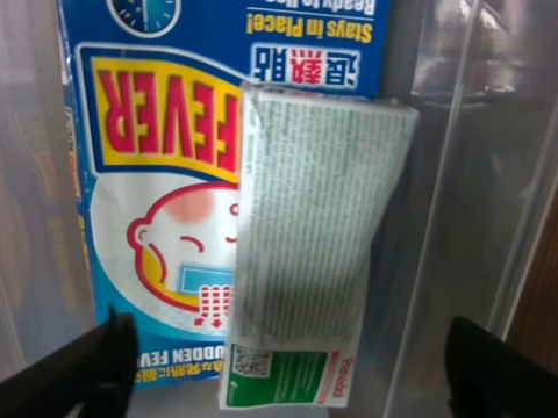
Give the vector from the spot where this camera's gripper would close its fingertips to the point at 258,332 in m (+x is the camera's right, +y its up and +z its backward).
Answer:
(-0.010, -0.010, -0.040)

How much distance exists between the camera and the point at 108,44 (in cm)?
11.6

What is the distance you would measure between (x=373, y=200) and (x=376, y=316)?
0.113m

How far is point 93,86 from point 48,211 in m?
0.072

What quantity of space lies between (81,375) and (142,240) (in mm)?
75

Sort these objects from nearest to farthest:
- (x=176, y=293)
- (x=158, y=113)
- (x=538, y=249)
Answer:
(x=158, y=113) → (x=176, y=293) → (x=538, y=249)

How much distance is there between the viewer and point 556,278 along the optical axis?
0.710ft

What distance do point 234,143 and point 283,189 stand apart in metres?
0.028

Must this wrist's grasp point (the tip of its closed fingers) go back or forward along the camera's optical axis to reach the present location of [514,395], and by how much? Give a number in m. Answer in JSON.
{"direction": "back", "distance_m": 0.031}

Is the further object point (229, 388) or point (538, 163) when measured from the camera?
point (538, 163)

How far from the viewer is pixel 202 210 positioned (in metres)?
0.138

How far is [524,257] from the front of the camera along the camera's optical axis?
0.680 ft

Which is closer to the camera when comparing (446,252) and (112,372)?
(112,372)

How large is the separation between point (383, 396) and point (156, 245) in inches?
7.07

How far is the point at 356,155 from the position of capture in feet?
0.367

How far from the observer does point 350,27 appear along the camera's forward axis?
123 mm

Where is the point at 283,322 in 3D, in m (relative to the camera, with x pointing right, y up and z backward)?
(0.002, -0.040, -0.133)

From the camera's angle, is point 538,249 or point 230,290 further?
point 538,249

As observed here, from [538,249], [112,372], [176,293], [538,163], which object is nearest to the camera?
[112,372]

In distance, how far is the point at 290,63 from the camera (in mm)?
124

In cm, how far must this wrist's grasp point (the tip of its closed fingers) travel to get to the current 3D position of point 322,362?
5.1

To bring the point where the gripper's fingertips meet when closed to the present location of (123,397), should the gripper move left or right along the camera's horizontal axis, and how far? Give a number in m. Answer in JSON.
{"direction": "left", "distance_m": 0.039}

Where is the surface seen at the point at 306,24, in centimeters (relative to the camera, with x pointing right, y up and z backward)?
(0.9, 5.9, -12.0)

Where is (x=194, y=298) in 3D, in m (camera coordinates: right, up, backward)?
(-0.033, -0.035, -0.148)

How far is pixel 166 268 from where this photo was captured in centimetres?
14.4

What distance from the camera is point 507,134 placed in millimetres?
177

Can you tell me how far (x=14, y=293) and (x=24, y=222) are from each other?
0.038m
